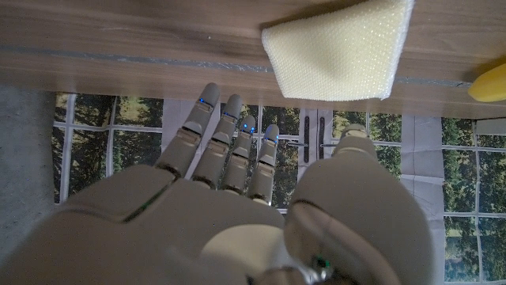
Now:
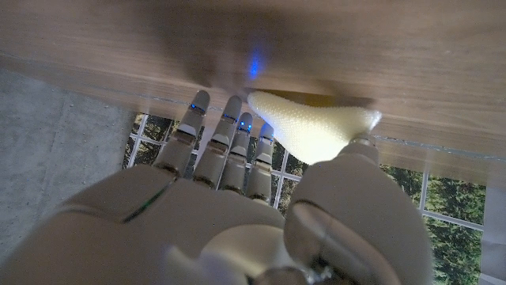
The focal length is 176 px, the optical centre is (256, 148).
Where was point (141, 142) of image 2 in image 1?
[75, 131]
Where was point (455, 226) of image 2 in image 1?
[386, 147]
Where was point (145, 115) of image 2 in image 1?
[72, 94]
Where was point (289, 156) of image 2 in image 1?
[264, 117]
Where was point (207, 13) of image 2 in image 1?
out of view
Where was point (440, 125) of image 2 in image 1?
[426, 52]
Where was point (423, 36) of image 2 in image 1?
out of view
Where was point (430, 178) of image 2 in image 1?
[371, 115]
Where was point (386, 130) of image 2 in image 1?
hidden
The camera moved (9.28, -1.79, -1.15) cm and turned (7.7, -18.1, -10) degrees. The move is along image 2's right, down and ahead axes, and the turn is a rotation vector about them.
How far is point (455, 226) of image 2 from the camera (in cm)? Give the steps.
Same point in image 1: (386, 147)
Lens distortion: small, but non-square pixels can throw off triangulation
Depth ≈ 39.2 cm
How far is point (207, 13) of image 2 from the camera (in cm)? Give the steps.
Same point in image 1: out of view, so can't triangulate
Depth ≈ 7.9 cm
